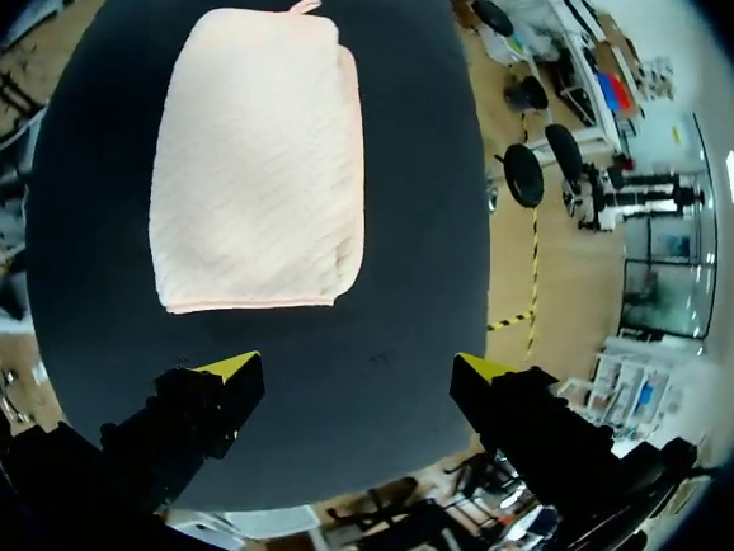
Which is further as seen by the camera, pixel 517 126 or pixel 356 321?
pixel 517 126

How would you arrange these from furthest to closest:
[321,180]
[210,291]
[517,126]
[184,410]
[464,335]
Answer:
[517,126] → [464,335] → [321,180] → [210,291] → [184,410]

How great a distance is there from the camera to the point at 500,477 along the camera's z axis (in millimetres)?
1305

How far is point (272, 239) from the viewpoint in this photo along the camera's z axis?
0.236 m

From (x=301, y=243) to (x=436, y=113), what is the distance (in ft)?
0.887

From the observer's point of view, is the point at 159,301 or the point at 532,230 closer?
the point at 159,301

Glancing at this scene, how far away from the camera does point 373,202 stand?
302 millimetres

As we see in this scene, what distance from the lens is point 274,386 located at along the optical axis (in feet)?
0.896

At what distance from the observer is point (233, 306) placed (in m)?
0.218

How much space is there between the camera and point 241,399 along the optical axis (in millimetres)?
82

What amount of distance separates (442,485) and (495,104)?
2615 millimetres

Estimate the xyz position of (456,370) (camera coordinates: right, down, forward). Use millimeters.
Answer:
(36, 38, 99)

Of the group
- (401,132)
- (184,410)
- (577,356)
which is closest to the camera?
(184,410)

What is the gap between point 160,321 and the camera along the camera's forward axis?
0.719ft

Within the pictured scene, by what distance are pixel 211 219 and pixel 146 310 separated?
0.131 meters

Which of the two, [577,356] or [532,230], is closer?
[532,230]

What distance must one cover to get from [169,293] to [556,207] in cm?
227.1

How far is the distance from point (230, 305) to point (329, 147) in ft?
0.624

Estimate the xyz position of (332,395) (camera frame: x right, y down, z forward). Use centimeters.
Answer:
(-4.2, 14.6, 30.1)

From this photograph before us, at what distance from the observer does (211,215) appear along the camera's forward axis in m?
0.205

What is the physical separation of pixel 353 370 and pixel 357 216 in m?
0.181

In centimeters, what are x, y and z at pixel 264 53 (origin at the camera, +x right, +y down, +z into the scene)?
(-10.8, -23.6, 19.6)

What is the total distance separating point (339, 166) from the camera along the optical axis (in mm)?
276
